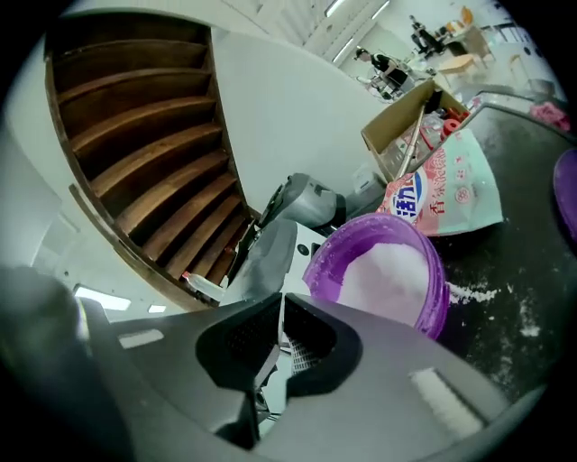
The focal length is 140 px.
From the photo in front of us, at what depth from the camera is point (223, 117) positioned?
1.02 m

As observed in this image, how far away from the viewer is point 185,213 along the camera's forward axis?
0.99m

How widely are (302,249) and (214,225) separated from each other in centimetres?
115.2

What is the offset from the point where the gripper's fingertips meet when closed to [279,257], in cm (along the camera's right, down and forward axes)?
(-1.4, 4.7, 32.6)

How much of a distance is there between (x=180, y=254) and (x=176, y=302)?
479 millimetres

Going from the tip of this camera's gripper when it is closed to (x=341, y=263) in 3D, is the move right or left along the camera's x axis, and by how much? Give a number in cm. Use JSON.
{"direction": "right", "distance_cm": 9.6}

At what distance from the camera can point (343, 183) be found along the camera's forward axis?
4.310 feet

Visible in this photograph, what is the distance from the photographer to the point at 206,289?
22.37 inches

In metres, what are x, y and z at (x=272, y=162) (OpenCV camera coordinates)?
(-0.138, -0.645, 1.299)

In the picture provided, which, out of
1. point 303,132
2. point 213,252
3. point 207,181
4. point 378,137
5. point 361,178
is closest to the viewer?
point 378,137

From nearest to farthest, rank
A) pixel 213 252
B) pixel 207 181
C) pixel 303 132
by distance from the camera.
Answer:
pixel 303 132 → pixel 207 181 → pixel 213 252

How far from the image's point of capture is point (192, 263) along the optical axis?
3.731ft

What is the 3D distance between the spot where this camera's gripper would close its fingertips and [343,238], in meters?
0.13

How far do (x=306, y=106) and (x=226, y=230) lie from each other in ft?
5.14

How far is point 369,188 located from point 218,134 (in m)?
1.38

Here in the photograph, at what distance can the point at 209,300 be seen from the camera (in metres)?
1.25

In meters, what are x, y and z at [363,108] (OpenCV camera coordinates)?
(0.639, -0.975, 0.825)

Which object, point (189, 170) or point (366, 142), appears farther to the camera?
point (189, 170)

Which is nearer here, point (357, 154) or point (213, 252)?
point (357, 154)

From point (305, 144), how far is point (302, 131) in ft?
0.41

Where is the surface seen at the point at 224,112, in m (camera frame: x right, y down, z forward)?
(-0.575, -1.072, 0.991)

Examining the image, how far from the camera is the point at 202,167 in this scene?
1.03 metres

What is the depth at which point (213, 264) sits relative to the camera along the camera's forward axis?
1.36m

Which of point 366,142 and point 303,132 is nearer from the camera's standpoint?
point 366,142

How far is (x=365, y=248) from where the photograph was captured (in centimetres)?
18.6

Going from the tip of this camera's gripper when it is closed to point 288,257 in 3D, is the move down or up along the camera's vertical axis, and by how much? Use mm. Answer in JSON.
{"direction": "down", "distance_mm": 49}

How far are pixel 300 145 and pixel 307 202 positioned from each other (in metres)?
0.61
